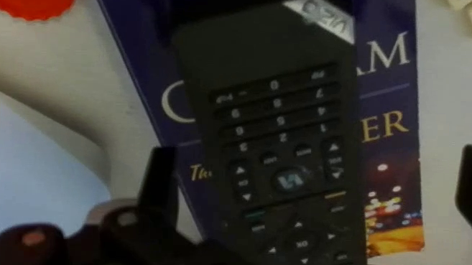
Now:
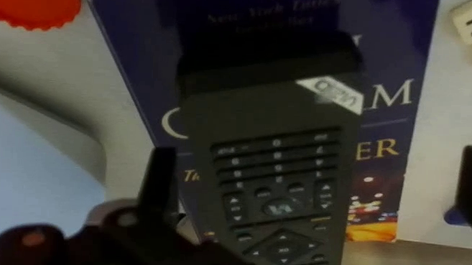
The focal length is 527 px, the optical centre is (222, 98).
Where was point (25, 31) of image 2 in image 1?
[26, 23]
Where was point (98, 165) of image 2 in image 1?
[102, 168]
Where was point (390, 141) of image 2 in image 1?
[396, 115]
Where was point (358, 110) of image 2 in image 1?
[351, 39]
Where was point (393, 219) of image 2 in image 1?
[417, 221]
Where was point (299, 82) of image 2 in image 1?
[286, 4]
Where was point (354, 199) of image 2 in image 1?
[371, 195]
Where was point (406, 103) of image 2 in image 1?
[404, 62]
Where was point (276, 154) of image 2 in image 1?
[276, 102]
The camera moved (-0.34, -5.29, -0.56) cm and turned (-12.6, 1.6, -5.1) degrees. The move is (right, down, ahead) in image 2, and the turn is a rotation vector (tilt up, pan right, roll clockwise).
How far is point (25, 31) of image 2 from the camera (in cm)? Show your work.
Match in image 1: (26, 23)
Lens distortion: small
Without the rotation = (26, 23) rotated by (12.6, -1.6, 5.1) degrees = (10, -122)
Shift in y = -122 - 31 = -153 px
Pixels from centre = -122 - 98 = -220 px
Depth = (focal length × move down - pixels from centre × move ahead) / shift = (527 × (-5.29) - (-220) × (-0.56)) / (-153) = (-2787.83 - 123.2) / (-153) = -2911.03 / (-153) = 19.0 cm
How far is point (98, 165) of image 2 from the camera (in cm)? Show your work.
Match in image 1: (102, 168)
Lens distortion: small
Without the rotation = (102, 168) rotated by (12.6, -1.6, 5.1) degrees = (86, 40)
Shift in y = 40 - 165 = -125 px
Pixels from centre = 40 - 98 = -58 px
Depth = (focal length × move down - pixels from centre × move ahead) / shift = (527 × (-5.29) - (-58) × (-0.56)) / (-125) = (-2787.83 - 32.48) / (-125) = -2820.31 / (-125) = 22.6 cm
